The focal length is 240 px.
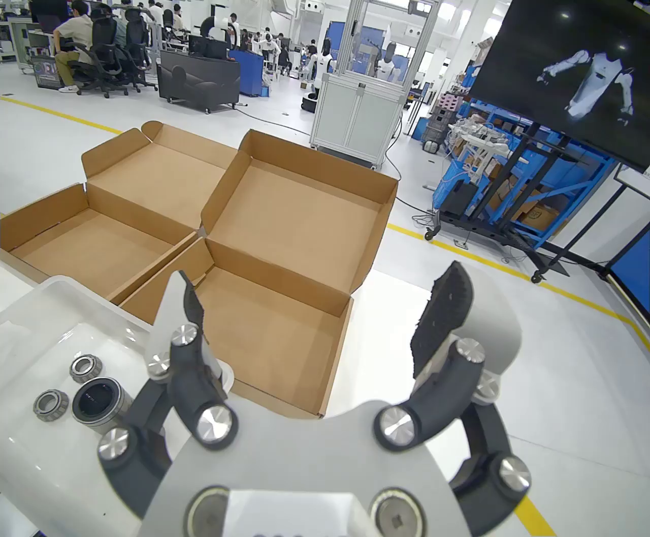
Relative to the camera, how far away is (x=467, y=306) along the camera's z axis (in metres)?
0.08

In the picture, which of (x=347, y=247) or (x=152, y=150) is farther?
(x=152, y=150)

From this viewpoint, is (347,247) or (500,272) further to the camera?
(500,272)

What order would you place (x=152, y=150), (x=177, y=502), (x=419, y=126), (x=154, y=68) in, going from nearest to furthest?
(x=177, y=502)
(x=152, y=150)
(x=154, y=68)
(x=419, y=126)

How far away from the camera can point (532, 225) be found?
86.42 inches

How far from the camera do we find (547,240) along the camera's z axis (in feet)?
7.44

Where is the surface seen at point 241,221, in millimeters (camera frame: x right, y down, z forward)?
(-150, -75, 485)

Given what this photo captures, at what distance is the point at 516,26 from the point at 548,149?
102.4 cm

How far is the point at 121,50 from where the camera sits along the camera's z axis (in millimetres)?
2854

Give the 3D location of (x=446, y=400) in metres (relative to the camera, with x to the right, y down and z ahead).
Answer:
(0.036, 0.039, 0.066)

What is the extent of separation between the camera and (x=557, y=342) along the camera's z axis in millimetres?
1408

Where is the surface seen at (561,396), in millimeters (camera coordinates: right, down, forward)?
(1253, 699, 1125)

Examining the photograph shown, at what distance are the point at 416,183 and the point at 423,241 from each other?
1258 millimetres

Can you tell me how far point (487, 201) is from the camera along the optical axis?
6.423 feet

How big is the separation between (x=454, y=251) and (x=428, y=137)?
3380mm

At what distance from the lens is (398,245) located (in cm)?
184.7

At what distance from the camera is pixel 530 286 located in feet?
5.89

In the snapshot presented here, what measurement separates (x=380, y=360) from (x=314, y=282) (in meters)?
0.19

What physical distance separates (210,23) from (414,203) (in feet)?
9.96

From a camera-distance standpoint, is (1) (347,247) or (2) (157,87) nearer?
(1) (347,247)

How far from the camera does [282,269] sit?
18.25 inches

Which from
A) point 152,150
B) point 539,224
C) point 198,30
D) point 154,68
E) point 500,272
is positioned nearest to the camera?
point 152,150

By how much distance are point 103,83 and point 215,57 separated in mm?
1519
